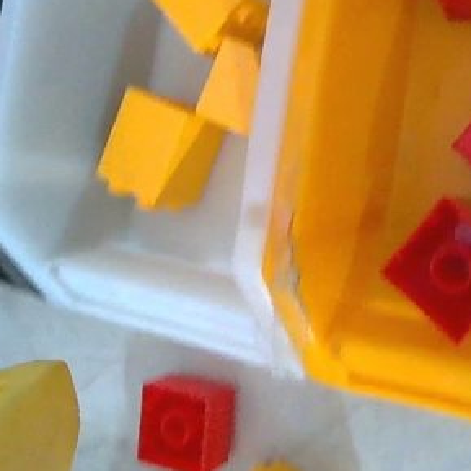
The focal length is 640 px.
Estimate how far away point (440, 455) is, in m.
0.23
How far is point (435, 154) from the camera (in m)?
0.23
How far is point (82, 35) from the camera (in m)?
0.25
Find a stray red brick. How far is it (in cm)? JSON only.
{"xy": [184, 422], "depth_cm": 24.8}
